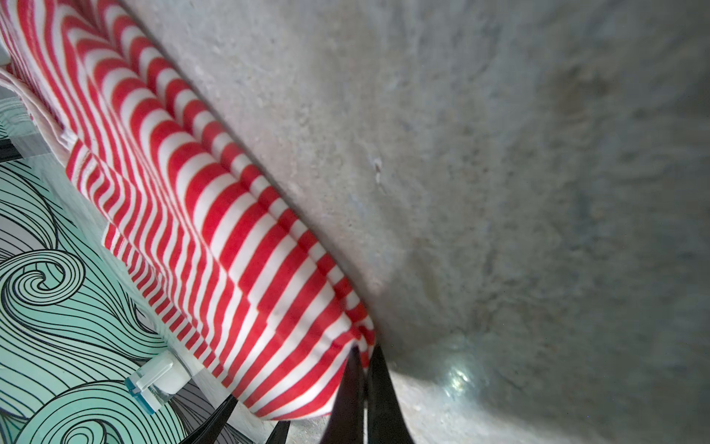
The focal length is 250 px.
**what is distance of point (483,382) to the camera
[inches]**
~2.8 inches

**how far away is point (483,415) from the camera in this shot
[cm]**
~7.7 centimeters

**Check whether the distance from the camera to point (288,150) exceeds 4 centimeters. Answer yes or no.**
Yes

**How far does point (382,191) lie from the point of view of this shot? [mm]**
~62 millimeters

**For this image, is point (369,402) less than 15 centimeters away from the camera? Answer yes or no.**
Yes

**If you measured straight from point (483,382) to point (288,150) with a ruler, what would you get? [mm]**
~84 millimeters

